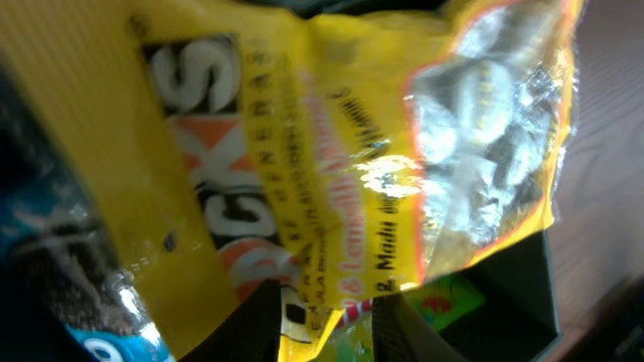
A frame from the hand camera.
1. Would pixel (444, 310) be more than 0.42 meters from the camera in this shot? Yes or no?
No.
